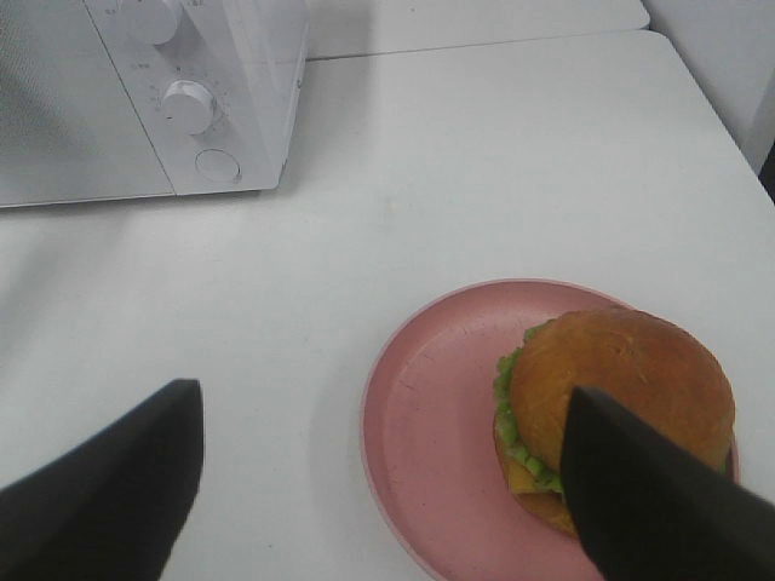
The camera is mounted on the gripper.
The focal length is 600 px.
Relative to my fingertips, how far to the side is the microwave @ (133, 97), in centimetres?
left by 18.6 centimetres
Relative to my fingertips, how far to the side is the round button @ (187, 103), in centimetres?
left by 14.1 centimetres
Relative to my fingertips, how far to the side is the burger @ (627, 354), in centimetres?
right by 10.8 centimetres
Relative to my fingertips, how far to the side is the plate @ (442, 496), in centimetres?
right by 3.4 centimetres
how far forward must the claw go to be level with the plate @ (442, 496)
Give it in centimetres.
roughly 16.9 centimetres
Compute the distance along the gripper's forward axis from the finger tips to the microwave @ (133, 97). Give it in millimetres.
roughly 383 millimetres
